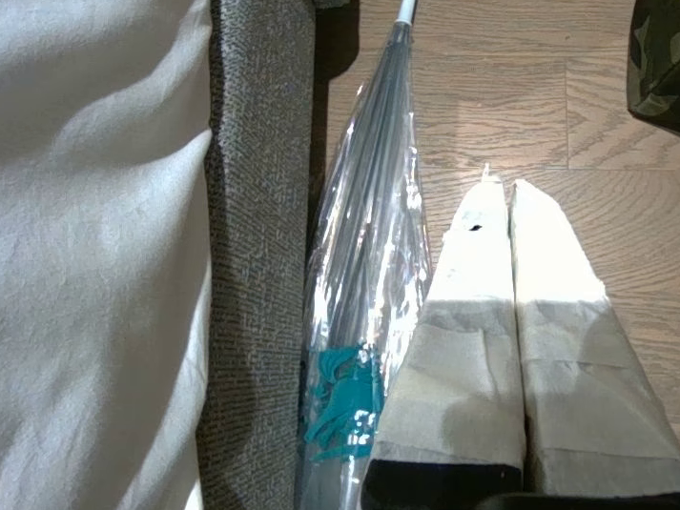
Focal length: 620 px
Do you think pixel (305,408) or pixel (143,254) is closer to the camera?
pixel (143,254)
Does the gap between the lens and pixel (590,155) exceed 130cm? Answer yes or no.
no
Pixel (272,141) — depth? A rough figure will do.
44cm
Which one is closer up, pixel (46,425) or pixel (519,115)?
pixel (46,425)
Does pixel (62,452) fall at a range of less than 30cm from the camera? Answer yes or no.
yes
